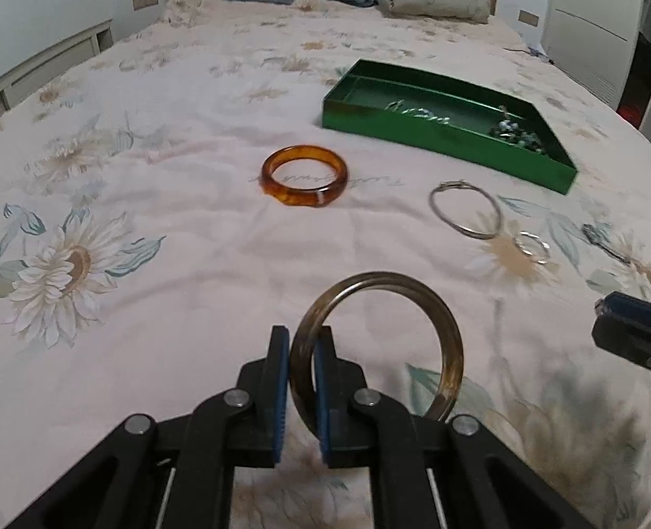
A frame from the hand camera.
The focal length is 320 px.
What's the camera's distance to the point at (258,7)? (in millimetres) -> approximately 1001mm
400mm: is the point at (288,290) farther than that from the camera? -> no
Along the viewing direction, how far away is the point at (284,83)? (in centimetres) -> approximately 43.2cm
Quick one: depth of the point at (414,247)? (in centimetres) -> approximately 23.0cm
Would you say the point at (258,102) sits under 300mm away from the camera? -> no
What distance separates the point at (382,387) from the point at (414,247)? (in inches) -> approximately 4.2in
